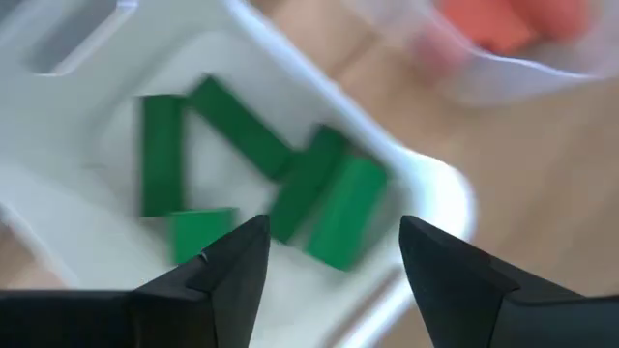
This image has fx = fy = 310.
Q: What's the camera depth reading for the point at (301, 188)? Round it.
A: 19 cm
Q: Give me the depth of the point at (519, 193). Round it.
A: 20 cm
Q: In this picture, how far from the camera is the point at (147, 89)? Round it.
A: 20 cm
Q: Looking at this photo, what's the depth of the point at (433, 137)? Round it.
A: 20 cm
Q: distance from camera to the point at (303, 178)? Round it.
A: 19 cm
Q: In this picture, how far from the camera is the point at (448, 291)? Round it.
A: 8 cm
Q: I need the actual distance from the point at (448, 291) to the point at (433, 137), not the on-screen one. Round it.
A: 14 cm
